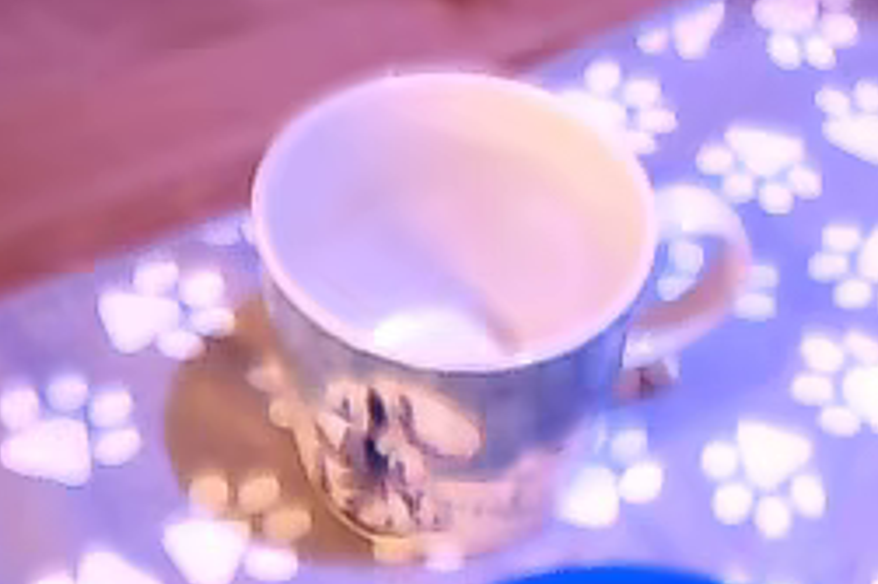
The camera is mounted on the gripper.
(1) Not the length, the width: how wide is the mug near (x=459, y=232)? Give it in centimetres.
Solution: 8.7 cm.
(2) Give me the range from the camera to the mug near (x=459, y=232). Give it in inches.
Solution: 14.6 in.
